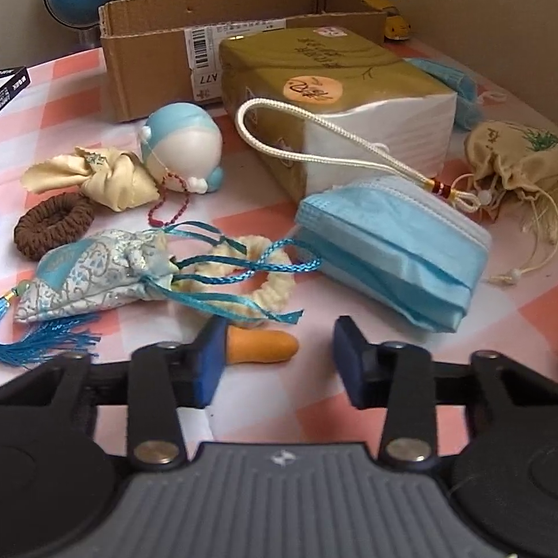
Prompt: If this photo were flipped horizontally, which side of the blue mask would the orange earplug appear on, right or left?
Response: right

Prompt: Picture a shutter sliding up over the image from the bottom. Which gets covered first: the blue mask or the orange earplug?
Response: the orange earplug

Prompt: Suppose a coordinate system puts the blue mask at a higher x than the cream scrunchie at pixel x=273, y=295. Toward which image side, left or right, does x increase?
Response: right

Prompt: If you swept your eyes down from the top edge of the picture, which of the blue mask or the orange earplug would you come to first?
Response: the blue mask

